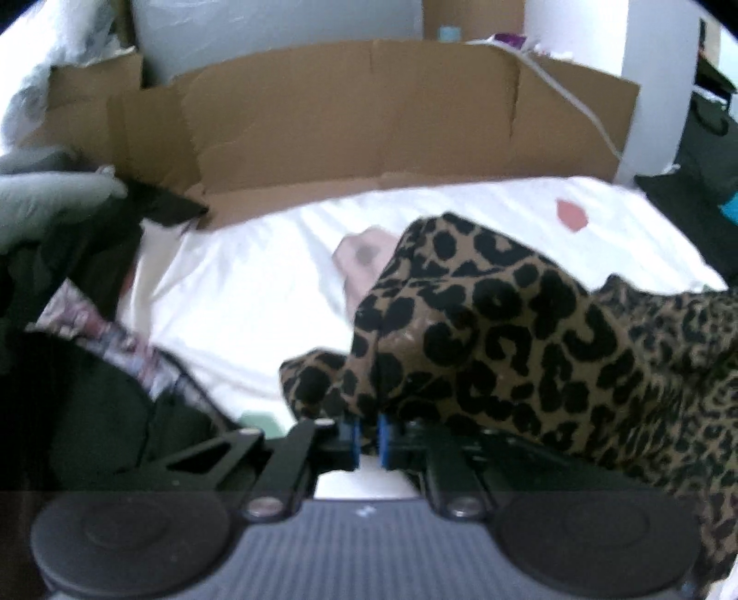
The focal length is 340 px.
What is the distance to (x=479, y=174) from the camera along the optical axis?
0.47m

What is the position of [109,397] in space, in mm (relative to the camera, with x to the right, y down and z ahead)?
(-178, 50, 183)

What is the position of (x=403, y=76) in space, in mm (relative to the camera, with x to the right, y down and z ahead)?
(45, -326, 367)

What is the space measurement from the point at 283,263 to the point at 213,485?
10.80 inches

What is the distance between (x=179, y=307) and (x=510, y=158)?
483mm

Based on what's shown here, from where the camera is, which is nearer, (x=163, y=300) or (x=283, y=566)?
(x=283, y=566)

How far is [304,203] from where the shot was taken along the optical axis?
1.443ft

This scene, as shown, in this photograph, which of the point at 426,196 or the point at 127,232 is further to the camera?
the point at 426,196

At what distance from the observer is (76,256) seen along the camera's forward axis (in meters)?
0.23

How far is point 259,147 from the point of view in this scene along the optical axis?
0.44 metres

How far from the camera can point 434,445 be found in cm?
8.8

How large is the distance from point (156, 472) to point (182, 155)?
523 mm

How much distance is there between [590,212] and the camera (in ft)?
1.23

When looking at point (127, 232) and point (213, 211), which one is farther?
point (213, 211)

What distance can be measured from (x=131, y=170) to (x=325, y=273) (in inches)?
15.98

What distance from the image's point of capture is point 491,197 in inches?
15.53

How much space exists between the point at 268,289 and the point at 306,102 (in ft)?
0.94

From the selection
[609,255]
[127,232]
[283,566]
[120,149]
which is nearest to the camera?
[283,566]

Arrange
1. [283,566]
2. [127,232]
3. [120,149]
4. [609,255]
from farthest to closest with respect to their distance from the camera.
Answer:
[120,149]
[609,255]
[127,232]
[283,566]

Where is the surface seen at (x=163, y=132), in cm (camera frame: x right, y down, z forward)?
(-30.7, -28.7, 38.7)

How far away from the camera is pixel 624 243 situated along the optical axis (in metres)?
0.34

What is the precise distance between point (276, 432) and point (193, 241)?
249mm

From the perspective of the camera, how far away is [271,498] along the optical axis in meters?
0.06
